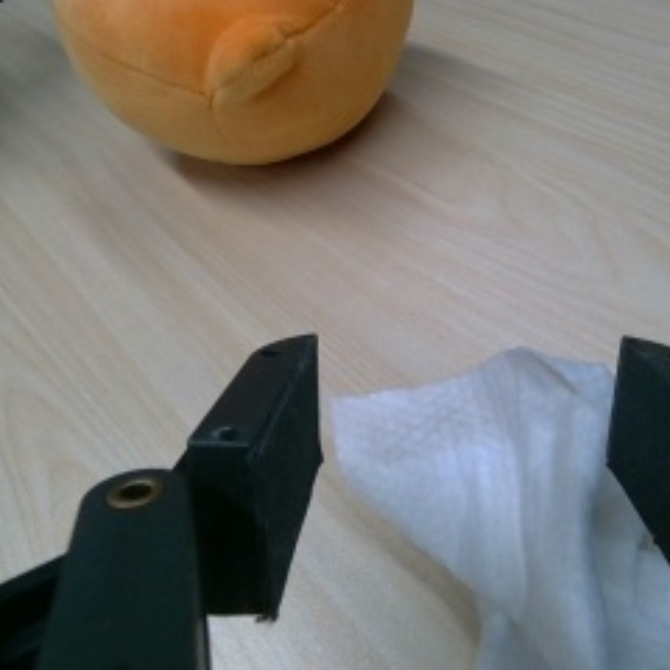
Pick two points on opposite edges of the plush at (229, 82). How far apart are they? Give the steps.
Physical size ≈ 11.2 cm
Endpoints: (87, 82), (386, 82)
Apparent size = 386 - 87 = 299 px
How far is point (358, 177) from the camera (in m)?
0.251
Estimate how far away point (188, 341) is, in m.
0.209
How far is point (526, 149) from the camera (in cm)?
24.3
